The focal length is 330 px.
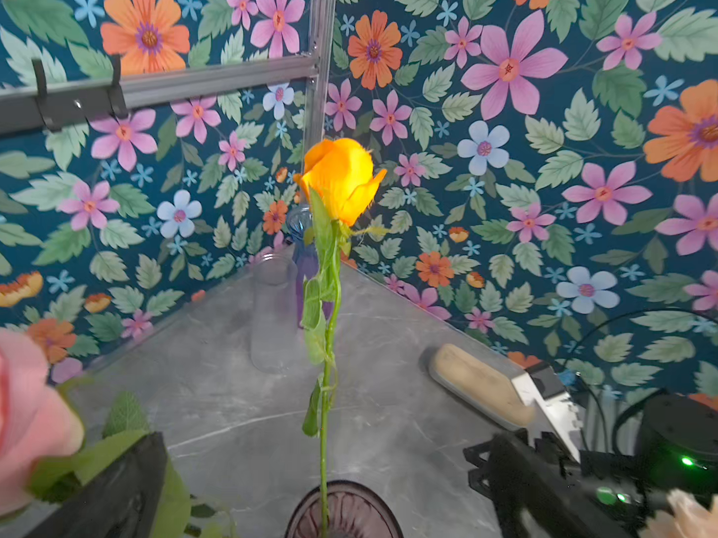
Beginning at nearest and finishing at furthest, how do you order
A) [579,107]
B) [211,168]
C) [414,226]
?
[579,107]
[211,168]
[414,226]

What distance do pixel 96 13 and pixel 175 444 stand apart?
54.4 cm

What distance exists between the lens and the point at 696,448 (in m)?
0.302

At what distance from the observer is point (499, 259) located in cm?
69.1

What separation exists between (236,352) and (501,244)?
0.546 metres

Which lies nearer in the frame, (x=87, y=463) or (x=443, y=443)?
(x=87, y=463)

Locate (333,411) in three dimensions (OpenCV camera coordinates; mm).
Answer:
(-47, 224, 561)

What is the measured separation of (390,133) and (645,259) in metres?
0.476

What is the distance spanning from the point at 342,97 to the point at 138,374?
64.4cm

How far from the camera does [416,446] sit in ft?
1.792

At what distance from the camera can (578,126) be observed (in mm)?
528

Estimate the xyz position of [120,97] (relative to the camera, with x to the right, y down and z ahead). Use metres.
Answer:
(-0.304, -0.205, 0.393)

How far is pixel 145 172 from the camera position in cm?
50.2

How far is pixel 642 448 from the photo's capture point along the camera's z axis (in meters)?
0.334

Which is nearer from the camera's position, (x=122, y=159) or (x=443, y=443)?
(x=122, y=159)

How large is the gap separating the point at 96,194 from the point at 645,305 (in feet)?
2.877

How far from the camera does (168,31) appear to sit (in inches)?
17.28

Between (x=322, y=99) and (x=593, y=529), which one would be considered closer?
(x=593, y=529)

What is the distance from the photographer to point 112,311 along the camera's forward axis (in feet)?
1.801

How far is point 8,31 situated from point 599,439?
0.979m

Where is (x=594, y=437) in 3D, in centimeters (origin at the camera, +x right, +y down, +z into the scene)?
(40.4, 27.3, 61.9)

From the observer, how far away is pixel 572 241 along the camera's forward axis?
23.87 inches

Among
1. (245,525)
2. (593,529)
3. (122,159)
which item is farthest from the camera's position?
(122,159)
